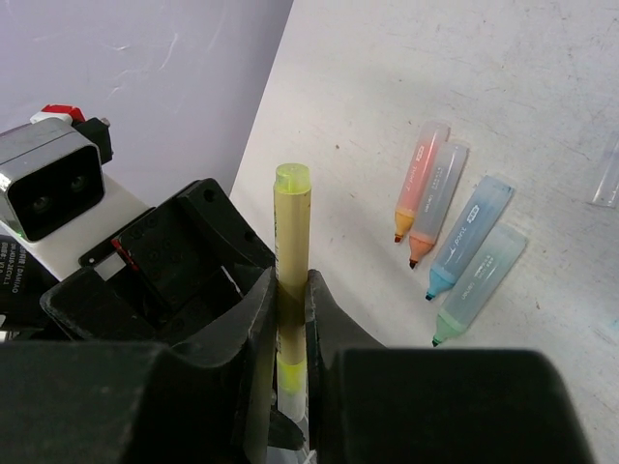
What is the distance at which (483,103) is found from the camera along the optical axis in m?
0.281

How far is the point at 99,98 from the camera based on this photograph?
564 millimetres

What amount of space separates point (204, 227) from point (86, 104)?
0.491 metres

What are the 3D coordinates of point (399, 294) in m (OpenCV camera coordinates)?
(0.078, 0.049, 0.330)

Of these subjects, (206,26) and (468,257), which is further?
(206,26)

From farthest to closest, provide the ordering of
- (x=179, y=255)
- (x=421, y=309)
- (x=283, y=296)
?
(x=421, y=309), (x=179, y=255), (x=283, y=296)

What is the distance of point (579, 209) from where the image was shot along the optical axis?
22.0cm

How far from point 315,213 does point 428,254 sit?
17.5 centimetres

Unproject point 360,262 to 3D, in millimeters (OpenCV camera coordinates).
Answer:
(50, 25, 376)

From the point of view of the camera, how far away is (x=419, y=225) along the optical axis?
11.92 inches

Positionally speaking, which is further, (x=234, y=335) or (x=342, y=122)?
(x=342, y=122)

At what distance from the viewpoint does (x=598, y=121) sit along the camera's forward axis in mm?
217

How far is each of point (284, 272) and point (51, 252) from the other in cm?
12.3

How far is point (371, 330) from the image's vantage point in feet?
1.158

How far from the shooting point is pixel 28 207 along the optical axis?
6.29 inches

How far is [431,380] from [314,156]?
0.450 meters

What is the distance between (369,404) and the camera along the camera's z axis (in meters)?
0.031

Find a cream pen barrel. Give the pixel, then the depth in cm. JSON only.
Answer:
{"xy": [291, 233], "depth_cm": 11.9}
